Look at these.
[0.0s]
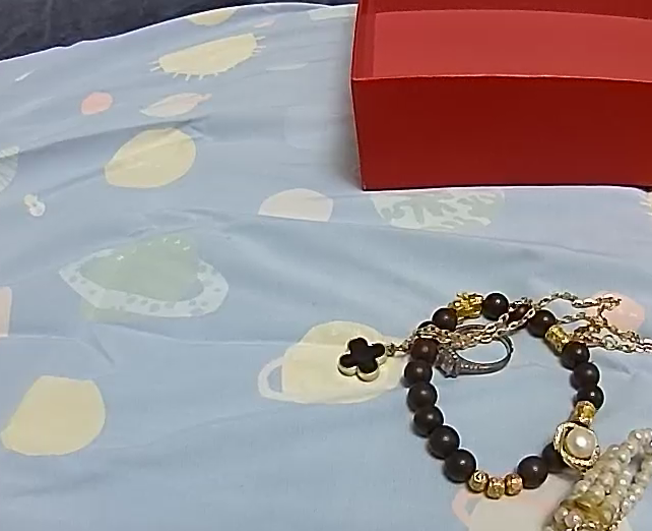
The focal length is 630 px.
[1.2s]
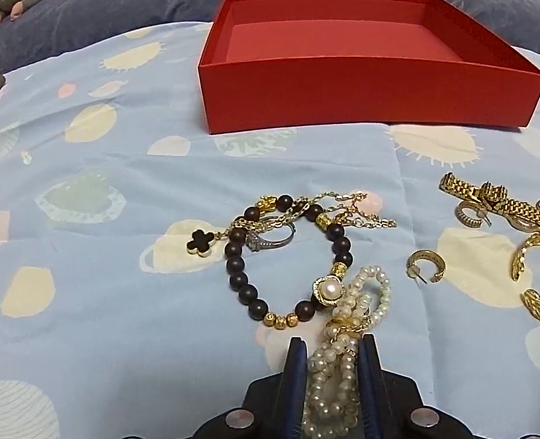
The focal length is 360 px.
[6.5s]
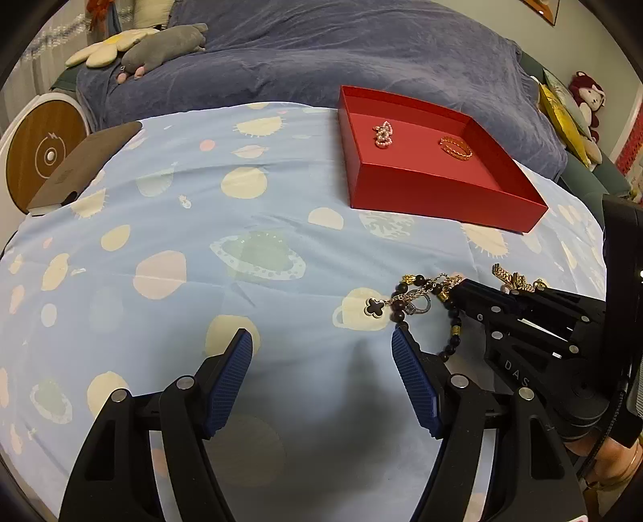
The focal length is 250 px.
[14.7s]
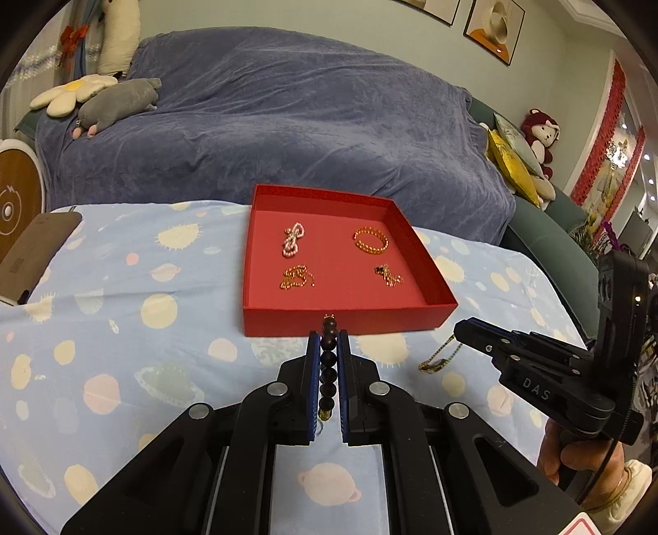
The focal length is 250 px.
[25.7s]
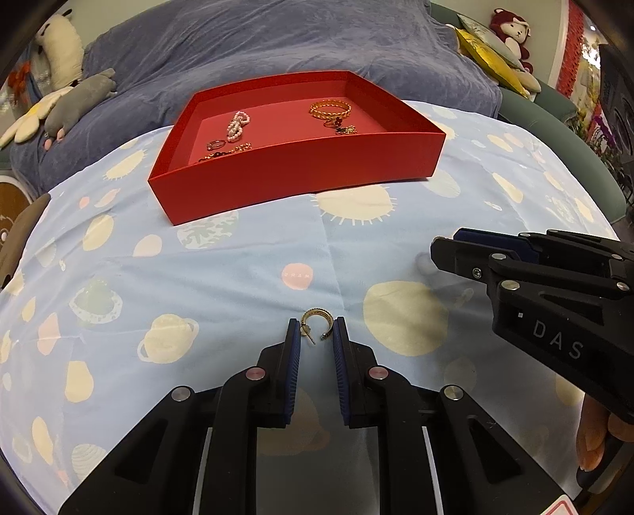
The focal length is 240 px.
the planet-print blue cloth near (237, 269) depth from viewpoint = 151 mm
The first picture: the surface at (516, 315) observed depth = 189 mm
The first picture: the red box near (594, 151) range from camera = 231 mm
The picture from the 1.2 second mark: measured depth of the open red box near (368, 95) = 213 mm
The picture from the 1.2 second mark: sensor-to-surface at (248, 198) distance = 188 mm
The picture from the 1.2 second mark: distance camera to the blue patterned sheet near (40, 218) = 190 mm
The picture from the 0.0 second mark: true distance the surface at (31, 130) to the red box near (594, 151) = 306 mm
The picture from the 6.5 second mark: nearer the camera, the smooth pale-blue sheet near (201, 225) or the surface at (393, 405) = the surface at (393, 405)
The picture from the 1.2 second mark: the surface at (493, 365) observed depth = 118 mm
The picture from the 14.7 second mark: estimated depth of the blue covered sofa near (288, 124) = 826 mm
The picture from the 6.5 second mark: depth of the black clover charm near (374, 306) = 165 mm
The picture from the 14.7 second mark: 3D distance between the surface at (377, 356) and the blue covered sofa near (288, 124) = 890 mm
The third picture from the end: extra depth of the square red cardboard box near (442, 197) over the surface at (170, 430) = 152 mm
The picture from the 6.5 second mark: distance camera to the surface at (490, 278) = 193 mm
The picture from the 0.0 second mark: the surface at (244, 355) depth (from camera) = 190 mm
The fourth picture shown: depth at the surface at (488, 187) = 999 mm
